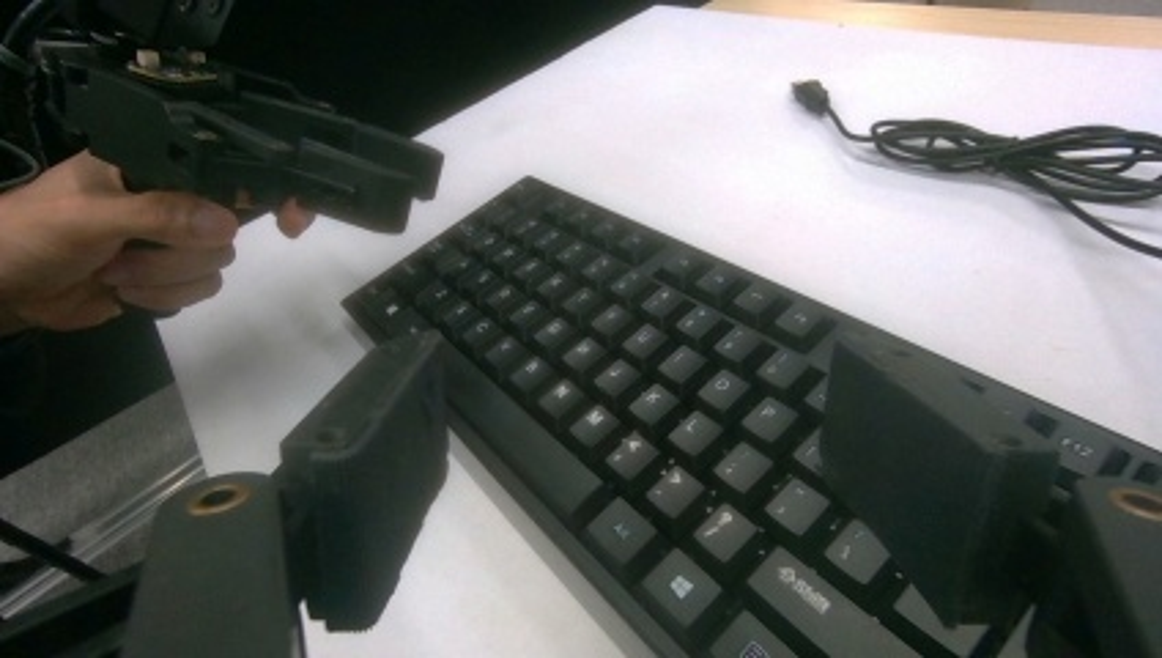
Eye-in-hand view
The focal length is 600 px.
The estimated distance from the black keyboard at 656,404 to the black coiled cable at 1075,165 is 21.2 cm.
